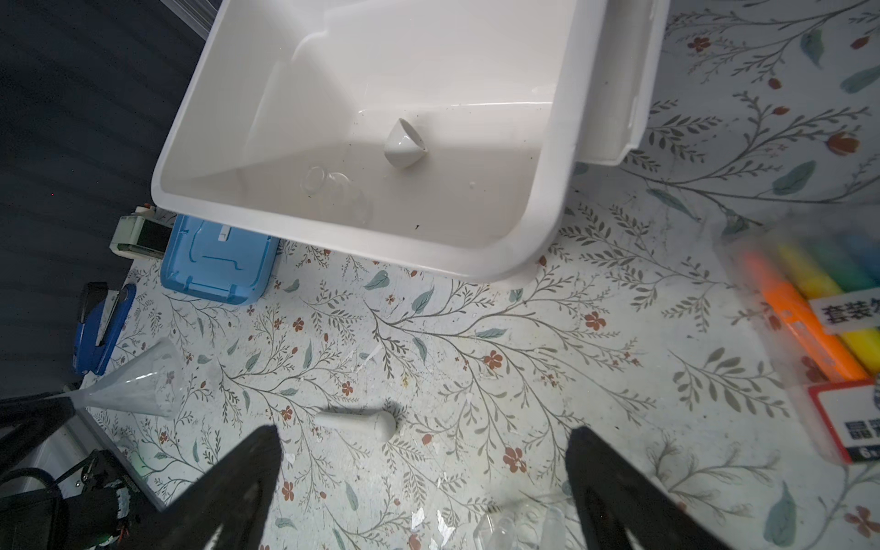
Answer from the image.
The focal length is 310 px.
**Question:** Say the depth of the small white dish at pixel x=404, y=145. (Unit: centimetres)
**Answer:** about 33.5 centimetres

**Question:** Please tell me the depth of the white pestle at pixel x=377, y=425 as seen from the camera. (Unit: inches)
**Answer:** about 11.3 inches

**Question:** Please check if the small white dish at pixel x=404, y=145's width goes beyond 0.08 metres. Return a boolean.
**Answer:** false

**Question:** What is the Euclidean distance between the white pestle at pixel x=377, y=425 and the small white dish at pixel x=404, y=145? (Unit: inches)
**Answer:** about 10.5 inches

